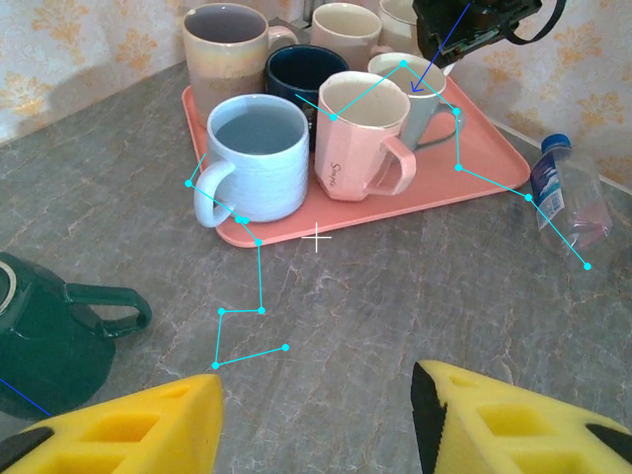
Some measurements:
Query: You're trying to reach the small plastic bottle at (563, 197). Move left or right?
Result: right
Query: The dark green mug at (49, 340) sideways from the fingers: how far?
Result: left by 158 mm
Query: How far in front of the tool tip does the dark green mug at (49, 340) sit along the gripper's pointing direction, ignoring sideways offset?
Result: 107 mm
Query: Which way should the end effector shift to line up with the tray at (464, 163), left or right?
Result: right
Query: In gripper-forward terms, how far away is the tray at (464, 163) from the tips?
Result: 404 mm
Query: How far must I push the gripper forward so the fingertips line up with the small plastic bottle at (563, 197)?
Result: 302 mm
